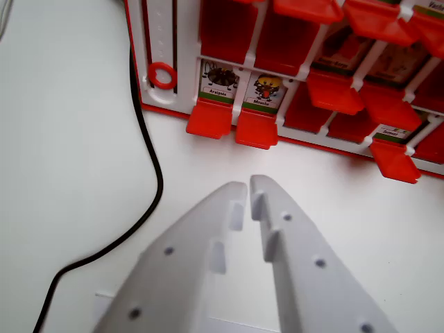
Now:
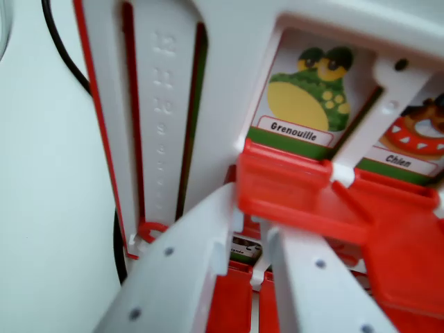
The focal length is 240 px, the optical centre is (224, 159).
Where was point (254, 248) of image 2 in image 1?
[232, 86]
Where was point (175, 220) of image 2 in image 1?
[174, 58]
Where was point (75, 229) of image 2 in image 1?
[100, 93]
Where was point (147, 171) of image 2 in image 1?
[150, 0]
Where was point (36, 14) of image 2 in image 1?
out of view
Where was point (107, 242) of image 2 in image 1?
[125, 102]
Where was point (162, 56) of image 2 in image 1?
out of view
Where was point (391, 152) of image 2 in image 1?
out of view
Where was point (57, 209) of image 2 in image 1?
[84, 78]
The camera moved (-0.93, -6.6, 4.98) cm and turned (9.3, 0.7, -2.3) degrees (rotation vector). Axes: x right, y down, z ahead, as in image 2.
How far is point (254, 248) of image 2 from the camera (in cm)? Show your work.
Match in image 1: (232, 86)
Lens distortion: small
Without the rotation = (232, 86) rotated by (-9.3, -0.7, 2.3) degrees = (231, 127)
Shift in y = 127 - 248 = -121 px
Pixels from centre = 127 - 159 = -32 px
Depth = (focal length × move down - pixels from centre × move ahead) / shift = (240 × (-6.6) - (-32) × 4.98) / (-121) = (-1584 - (-159.36)) / (-121) = -1424.64 / (-121) = 11.8 cm
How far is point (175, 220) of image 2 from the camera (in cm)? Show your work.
Match in image 1: (174, 58)
Lens distortion: small
Without the rotation = (174, 58) rotated by (-9.3, -0.7, 2.3) degrees = (177, 99)
Shift in y = 99 - 220 = -121 px
Pixels from centre = 99 - 159 = -60 px
Depth = (focal length × move down - pixels from centre × move ahead) / shift = (240 × (-6.6) - (-60) × 4.98) / (-121) = (-1584 - (-298.8)) / (-121) = -1285.2 / (-121) = 10.6 cm
